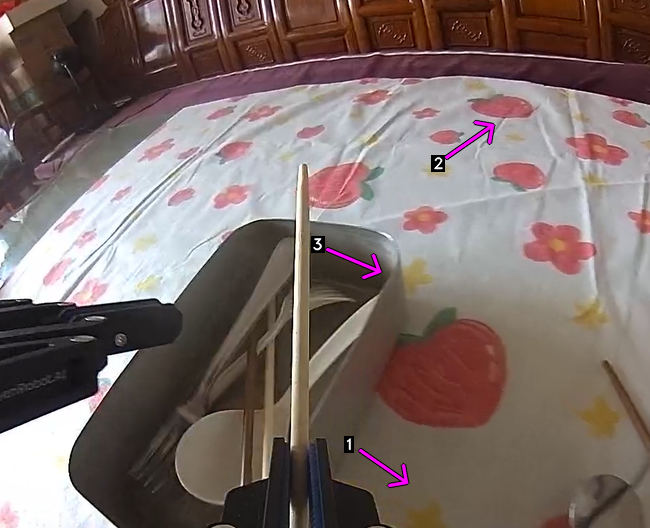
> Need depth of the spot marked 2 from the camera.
0.435 metres
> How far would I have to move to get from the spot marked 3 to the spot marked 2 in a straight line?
0.280 metres
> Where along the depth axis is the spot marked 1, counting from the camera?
0.188 metres
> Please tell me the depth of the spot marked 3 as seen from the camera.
0.267 metres
